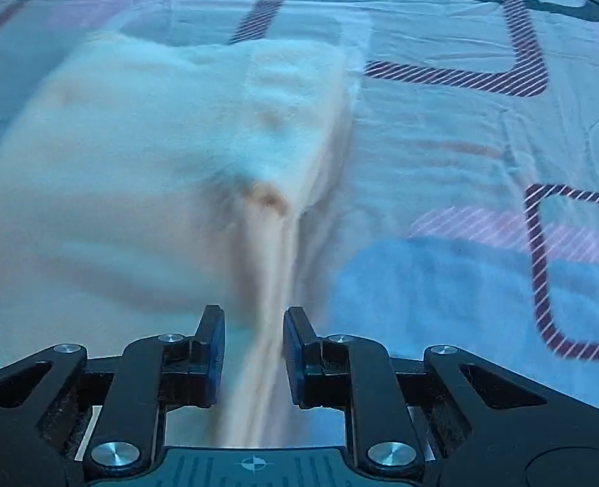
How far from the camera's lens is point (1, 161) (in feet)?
0.71

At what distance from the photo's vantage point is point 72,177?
21.4 centimetres

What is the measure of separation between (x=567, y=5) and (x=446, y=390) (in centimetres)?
46.4

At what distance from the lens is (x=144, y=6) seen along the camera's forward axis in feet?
1.35

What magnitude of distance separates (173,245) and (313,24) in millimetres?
258

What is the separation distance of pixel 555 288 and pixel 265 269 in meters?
0.14

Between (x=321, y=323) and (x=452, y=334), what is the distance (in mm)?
56

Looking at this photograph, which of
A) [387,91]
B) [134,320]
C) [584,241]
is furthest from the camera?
[387,91]

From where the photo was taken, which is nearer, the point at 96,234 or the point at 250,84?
the point at 96,234

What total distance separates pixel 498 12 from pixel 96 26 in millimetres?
384

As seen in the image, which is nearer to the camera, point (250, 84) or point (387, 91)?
point (250, 84)

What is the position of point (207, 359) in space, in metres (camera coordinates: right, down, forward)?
(-0.019, 0.025, 0.097)

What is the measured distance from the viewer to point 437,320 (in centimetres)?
19.5

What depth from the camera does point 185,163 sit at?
0.22 meters

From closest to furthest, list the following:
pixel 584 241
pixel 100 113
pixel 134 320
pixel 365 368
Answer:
1. pixel 365 368
2. pixel 134 320
3. pixel 584 241
4. pixel 100 113

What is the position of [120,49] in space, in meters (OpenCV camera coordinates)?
(-0.122, -0.133, 0.288)

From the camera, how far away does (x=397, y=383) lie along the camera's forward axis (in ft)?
0.27

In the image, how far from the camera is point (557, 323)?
0.616 ft

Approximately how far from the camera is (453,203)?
23.1 centimetres

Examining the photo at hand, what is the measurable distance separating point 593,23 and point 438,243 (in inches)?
13.13

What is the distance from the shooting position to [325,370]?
9.7 centimetres

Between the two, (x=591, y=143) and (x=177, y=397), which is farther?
(x=591, y=143)

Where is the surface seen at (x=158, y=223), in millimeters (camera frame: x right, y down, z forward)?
(-61, -8, 197)
